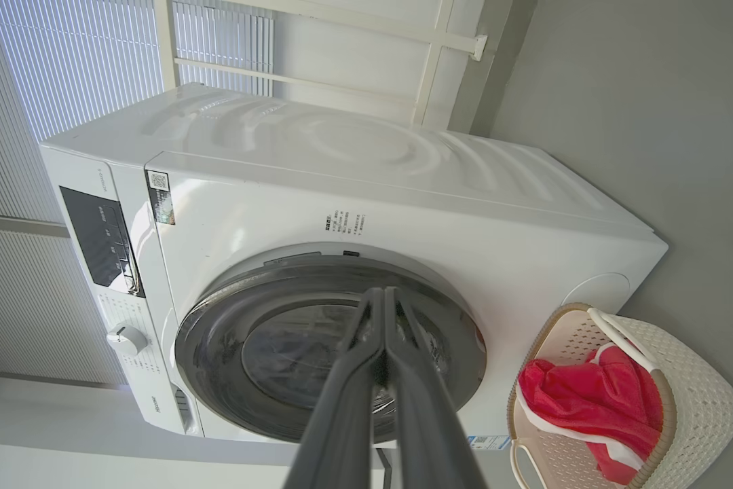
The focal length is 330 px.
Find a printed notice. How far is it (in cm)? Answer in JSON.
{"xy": [345, 221], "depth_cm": 41.8}
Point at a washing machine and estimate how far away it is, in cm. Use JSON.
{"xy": [254, 206], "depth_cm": 40.9}
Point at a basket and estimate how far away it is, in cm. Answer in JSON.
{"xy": [698, 396], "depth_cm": 32.8}
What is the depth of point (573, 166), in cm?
74.9
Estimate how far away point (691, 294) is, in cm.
46.2
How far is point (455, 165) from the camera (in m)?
0.573
